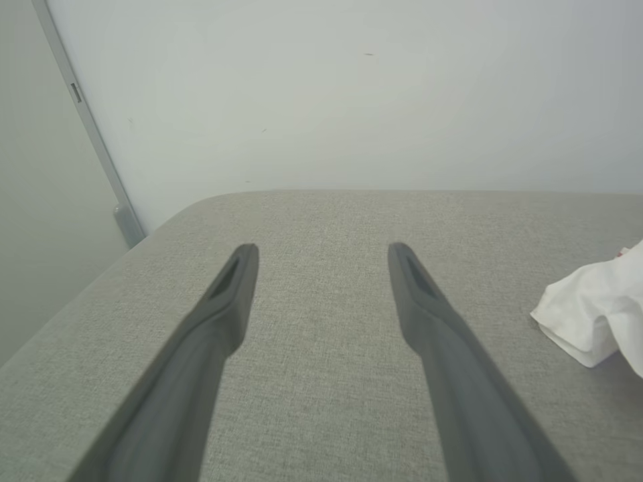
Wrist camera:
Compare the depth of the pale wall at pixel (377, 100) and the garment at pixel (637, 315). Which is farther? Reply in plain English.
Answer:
Between the pale wall at pixel (377, 100) and the garment at pixel (637, 315), the object deeper in the scene is the pale wall.
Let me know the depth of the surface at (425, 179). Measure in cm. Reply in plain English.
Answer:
The range from the camera to the surface at (425, 179) is 62.3 cm.
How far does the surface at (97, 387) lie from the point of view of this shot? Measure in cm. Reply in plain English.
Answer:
The distance between the lens and the surface at (97, 387) is 24.0 cm.
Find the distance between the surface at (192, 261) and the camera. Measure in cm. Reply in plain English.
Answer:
From where the picture was taken, the surface at (192, 261) is about 35.7 cm away.
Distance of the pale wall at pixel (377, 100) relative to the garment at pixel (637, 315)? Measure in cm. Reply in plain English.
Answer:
In the real scene, the garment at pixel (637, 315) and the pale wall at pixel (377, 100) are separated by 50.4 cm, point to point.
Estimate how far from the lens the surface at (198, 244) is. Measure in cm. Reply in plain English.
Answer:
The photo places the surface at (198, 244) at a depth of 38.9 cm.
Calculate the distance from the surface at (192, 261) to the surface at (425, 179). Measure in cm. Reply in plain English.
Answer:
From the surface at (192, 261) to the surface at (425, 179) it is 45.4 cm.
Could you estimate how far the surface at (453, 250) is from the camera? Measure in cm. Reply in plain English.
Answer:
The photo places the surface at (453, 250) at a depth of 30.8 cm.
